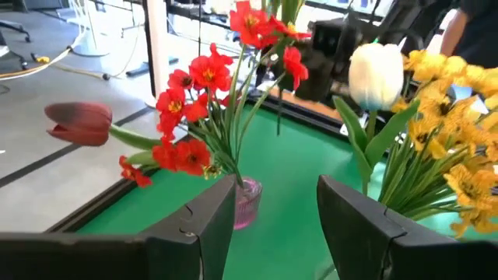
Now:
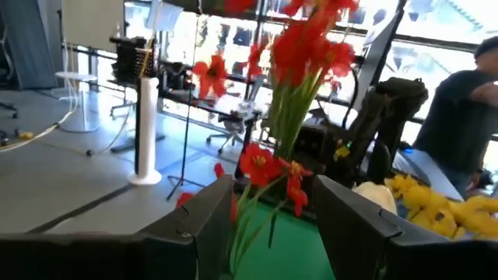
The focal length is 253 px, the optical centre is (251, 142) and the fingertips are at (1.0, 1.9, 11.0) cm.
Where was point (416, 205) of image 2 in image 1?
[428, 78]
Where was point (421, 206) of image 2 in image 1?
[433, 76]
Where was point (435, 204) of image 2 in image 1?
[449, 73]
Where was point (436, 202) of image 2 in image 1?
[451, 71]
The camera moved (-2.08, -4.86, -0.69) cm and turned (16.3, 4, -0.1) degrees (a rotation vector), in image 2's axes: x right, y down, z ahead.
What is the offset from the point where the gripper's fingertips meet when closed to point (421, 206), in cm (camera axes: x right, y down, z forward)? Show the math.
Same point in image 1: (433, 76)
Lens distortion: small
With the camera's turn undone = (433, 76) rotated by (-16.3, -4, 0.1) degrees = (402, 151)
Parallax in y = 151 − 206 = -55 px
Pixels from centre = 151 − 142 = 9 px
Depth = (focal length × move down − pixels from centre × move ahead) / parallax = (253 × (-4.86) − 9 × (-0.69)) / (-55) = (-1229.58 − (-6.21)) / (-55) = -1223.37 / (-55) = 22.2 cm
Right of the camera ≈ 15.1 cm
Down from the camera ≈ 5.7 cm
From the fingertips = (right, down, depth) − fingertips = (15.1, 5.7, 22.2) − (1.0, 1.9, 11.0) = (14.1, 3.8, 11.2) cm
Between the fingers? no
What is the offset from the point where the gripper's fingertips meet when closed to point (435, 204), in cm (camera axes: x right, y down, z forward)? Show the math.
Same point in image 1: (449, 73)
Lens distortion: small
With the camera's turn undone = (449, 73) rotated by (-16.3, -4, 0.1) degrees = (416, 148)
Parallax in y = 148 − 204 = -56 px
Pixels from centre = 148 − 142 = 6 px
Depth = (focal length × move down − pixels from centre × move ahead) / parallax = (253 × (-4.86) − 6 × (-0.69)) / (-56) = (-1229.58 − (-4.14)) / (-56) = -1225.44 / (-56) = 21.9 cm
Right of the camera ≈ 16.1 cm
Down from the camera ≈ 5.5 cm
From the fingertips = (right, down, depth) − fingertips = (16.1, 5.5, 21.9) − (1.0, 1.9, 11.0) = (15.1, 3.6, 10.9) cm
Between the fingers? no
